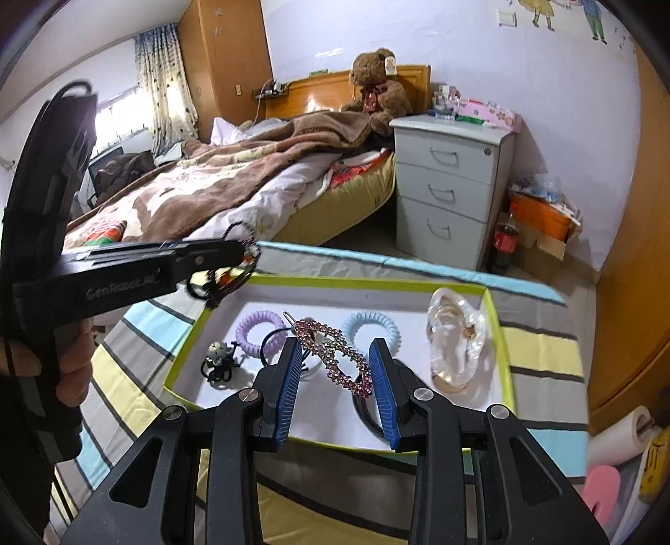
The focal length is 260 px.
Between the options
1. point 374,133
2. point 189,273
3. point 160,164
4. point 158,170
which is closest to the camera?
point 189,273

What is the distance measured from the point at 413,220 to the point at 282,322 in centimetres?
87.1

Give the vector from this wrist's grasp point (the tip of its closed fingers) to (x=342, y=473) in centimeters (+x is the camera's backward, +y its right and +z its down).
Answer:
(-1.8, 0.6, 10.1)

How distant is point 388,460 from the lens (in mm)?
151

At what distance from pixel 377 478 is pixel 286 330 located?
155 millimetres

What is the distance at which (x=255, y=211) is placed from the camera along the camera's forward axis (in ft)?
2.00

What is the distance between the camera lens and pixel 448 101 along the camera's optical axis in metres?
0.82

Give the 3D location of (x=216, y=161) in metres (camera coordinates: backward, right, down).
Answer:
(-1.162, -0.618, -0.637)

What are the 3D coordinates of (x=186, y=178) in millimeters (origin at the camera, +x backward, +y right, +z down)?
(-1029, -711, -498)

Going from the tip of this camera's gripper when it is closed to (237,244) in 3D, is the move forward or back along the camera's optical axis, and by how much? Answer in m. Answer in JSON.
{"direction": "forward", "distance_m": 0.030}

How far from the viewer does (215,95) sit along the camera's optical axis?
146.8cm

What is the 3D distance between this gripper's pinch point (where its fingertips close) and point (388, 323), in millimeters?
115

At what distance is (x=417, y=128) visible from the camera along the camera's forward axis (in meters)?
0.73

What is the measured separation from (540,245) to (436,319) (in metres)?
0.94

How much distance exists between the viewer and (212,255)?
0.14 meters

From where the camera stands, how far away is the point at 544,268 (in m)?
0.83

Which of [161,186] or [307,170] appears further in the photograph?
[161,186]

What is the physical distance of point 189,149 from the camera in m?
1.64

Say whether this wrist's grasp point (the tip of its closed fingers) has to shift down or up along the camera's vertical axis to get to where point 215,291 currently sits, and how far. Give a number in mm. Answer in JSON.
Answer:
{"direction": "up", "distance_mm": 30}

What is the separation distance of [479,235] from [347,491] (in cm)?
90.3

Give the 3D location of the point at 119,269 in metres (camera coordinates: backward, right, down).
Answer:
(-0.074, -0.083, -0.005)

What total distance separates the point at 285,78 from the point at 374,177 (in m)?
1.51

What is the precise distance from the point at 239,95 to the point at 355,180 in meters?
1.60

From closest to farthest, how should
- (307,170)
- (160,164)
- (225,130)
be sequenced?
(307,170), (225,130), (160,164)

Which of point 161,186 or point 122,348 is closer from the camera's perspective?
point 122,348

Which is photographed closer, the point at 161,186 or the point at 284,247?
the point at 284,247

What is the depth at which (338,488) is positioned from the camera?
5.46 inches
